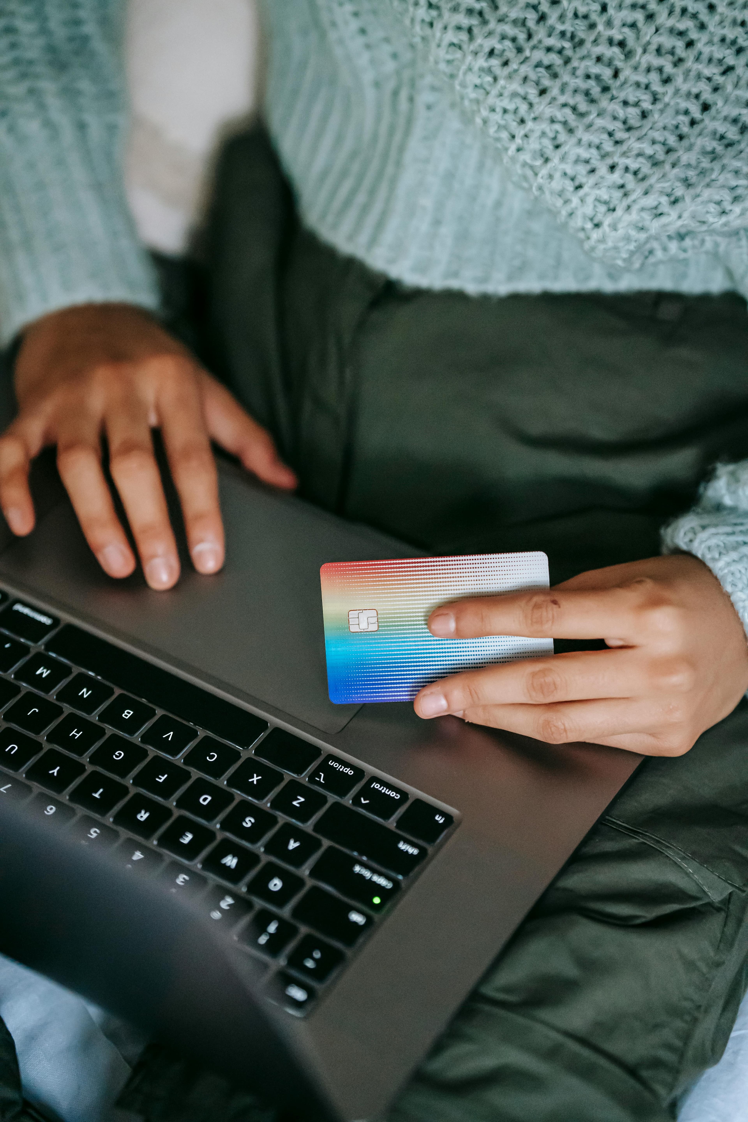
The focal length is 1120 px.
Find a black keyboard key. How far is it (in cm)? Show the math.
Pixel: (157, 687)
Edges: (56, 635), (260, 734)
Span in the image = sqrt((260 - 56)^2 + (734 - 635)^2) = 227 px
True span: about 8.9 cm
Distance from the camera = focal length * true span / span in the image = 1120 * 8.9 / 227 = 43.9 cm
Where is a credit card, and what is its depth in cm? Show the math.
Pixel: (400, 615)
Edges: (326, 646), (546, 581)
Span in the image = sqrt((546 - 326)^2 + (646 - 581)^2) = 229 px
True span: about 8.9 cm
Distance from the camera = focal length * true span / span in the image = 1120 * 8.9 / 229 = 43.5 cm
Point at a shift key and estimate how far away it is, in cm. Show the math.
Pixel: (369, 839)
Edges: (321, 817), (420, 863)
Span in the image = sqrt((420 - 321)^2 + (863 - 817)^2) = 109 px
True span: about 3.9 cm
Distance from the camera = focal length * true span / span in the image = 1120 * 3.9 / 109 = 40.1 cm
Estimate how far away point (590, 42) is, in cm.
44.3
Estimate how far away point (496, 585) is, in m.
0.436
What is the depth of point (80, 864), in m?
0.401
